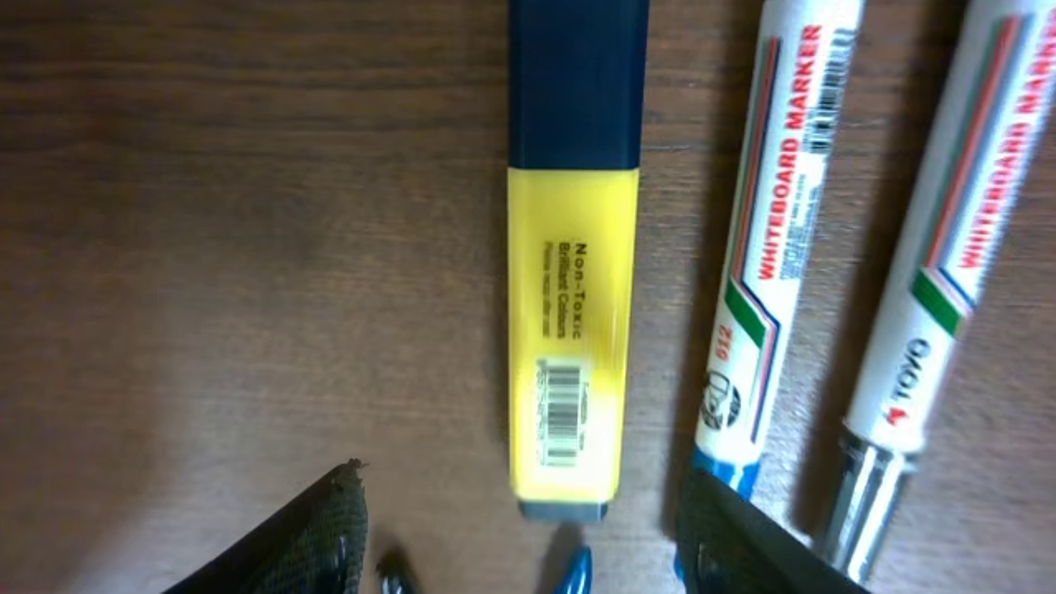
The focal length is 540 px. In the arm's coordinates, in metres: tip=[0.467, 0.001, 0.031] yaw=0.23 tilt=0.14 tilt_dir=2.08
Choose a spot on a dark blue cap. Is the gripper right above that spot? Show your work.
Dark blue cap: at (578, 38)
Where the gripper would land: (527, 423)
Gap right in the picture ~ 0.008 m
Gap up in the picture ~ 0.076 m
Picture right, in the arm's axes = (cos(yaw), sin(yaw)) = (cos(0.23), sin(0.23)) = (0.974, 0.228)
Picture up, in the arm's axes = (-sin(yaw), cos(yaw)) = (-0.228, 0.974)
Move = gap right * picture right + gap up * picture up = 0.008 * (0.974, 0.228) + 0.076 * (-0.228, 0.974) = (-0.010, 0.076) m
Goal = tip + move = (0.467, 0.001) + (-0.010, 0.076) = (0.457, 0.077) m
Distance to move = sqrt((-0.010)**2 + 0.076**2) = 0.077 m
Lined up (within 0.02 m)? 0.077 >= 0.02, so no
